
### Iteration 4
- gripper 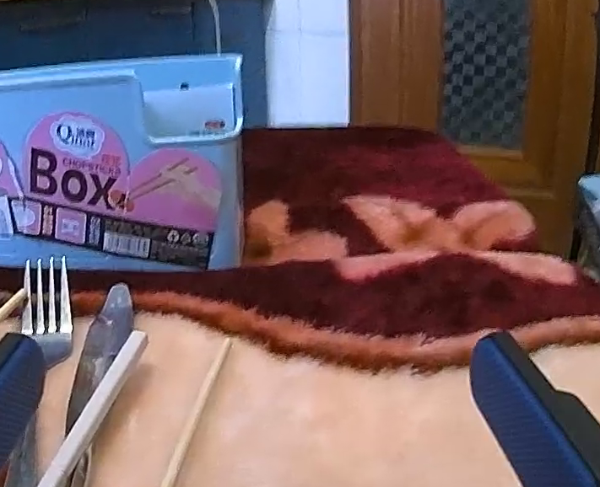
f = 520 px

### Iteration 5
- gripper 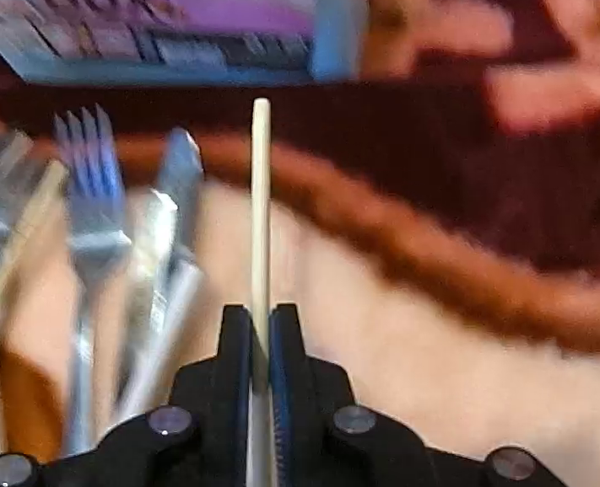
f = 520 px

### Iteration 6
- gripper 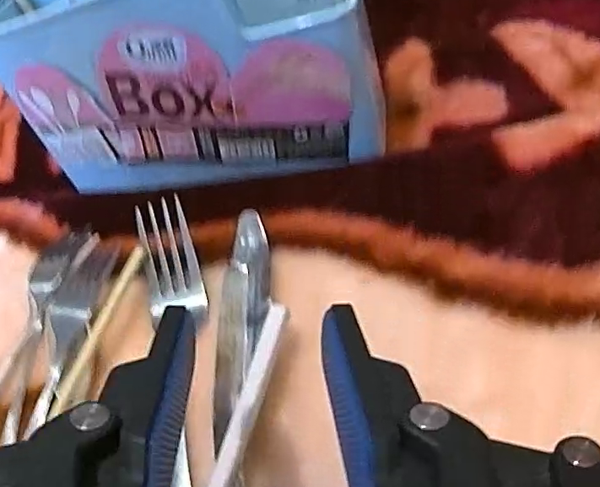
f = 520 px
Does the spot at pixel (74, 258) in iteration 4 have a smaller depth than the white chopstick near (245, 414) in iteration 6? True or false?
false
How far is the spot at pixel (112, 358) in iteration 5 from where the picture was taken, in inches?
6.5 inches
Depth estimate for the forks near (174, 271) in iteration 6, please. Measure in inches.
8.6 inches
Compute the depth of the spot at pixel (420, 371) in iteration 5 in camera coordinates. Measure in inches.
5.7 inches
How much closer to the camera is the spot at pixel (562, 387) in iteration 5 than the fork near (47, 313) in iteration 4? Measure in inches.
3.7 inches
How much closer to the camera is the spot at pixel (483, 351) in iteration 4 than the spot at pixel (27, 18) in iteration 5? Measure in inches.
3.0 inches
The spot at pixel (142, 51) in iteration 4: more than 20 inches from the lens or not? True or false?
true
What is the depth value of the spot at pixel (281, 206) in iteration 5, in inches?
6.9 inches
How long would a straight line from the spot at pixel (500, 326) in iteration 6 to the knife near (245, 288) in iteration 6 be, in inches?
3.9 inches
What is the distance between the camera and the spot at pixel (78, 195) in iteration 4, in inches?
10.4 inches
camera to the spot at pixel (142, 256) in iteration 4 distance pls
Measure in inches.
11.1 inches
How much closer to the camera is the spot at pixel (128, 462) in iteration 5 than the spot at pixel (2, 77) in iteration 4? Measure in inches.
8.7 inches
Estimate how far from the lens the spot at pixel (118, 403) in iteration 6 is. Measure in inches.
3.3 inches
